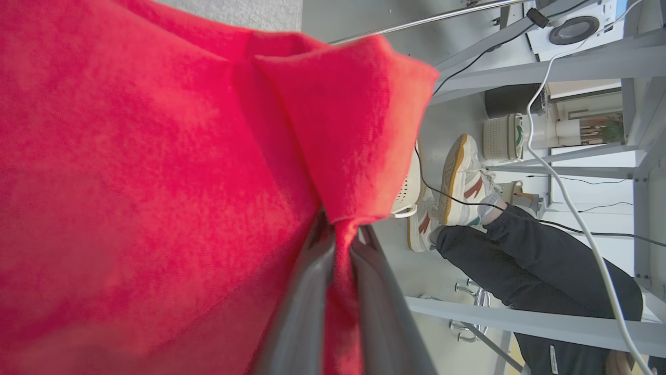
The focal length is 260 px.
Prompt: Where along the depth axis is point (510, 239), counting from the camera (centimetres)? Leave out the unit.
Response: 52.3

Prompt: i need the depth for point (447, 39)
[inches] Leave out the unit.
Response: 51.8

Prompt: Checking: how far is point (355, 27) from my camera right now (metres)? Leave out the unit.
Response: 0.830

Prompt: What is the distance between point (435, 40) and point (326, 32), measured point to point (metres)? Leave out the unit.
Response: 0.755

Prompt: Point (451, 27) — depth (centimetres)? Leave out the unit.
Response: 134.6

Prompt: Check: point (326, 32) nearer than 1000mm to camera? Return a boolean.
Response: true

